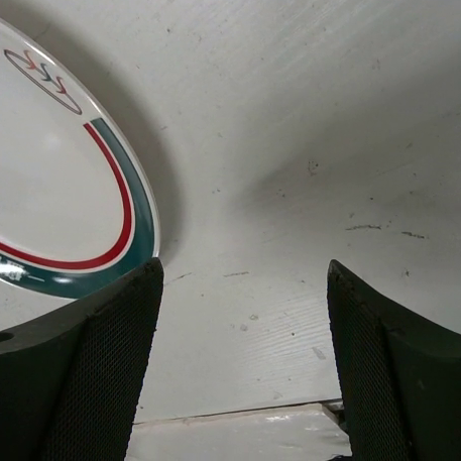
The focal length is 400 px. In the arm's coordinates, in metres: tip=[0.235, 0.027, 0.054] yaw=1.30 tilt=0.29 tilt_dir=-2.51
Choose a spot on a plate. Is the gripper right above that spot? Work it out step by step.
Plate: pixel (45, 203)
Going straight down, the gripper lands at: (270, 197)
Error right in the picture: about -0.127 m
Error up in the picture: about -0.024 m
Picture right, in the arm's axes = (cos(yaw), sin(yaw)) = (cos(1.30), sin(1.30)) = (0.267, 0.964)
Picture up, in the arm's axes = (-sin(yaw), cos(yaw)) = (-0.964, 0.267)
Move = error right * picture right + error up * picture up = -0.127 * (0.267, 0.964) + (-0.024) * (-0.964, 0.267) = (-0.011, -0.129) m
New position = tip + move = (0.235, 0.027) + (-0.011, -0.129) = (0.224, -0.102) m
Length of the move = sqrt((-0.011)^2 + (-0.129)^2) = 0.129 m
Lined up (within 0.02 m)? 0.129 >= 0.02, so no
